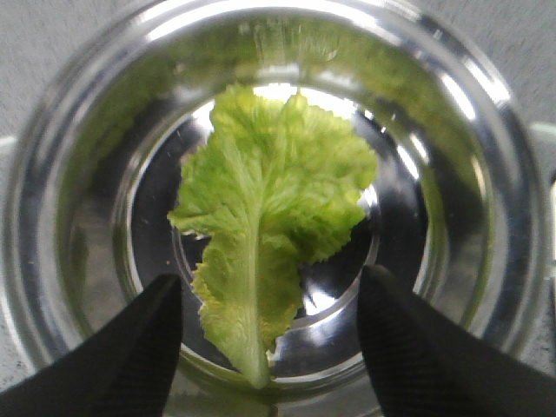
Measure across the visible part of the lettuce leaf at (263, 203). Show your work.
True size: about 15.1 cm
Edges: (200, 314), (318, 108)
Apparent size = sqrt((318 - 200)^2 + (314 - 108)^2) = 237 px
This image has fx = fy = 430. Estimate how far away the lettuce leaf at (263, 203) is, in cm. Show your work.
Distance = focal length * true size / apparent size = 430 * 15.1 / 237 = 27.4 cm
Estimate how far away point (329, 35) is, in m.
0.240
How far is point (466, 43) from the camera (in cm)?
21.4
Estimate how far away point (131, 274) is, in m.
0.271
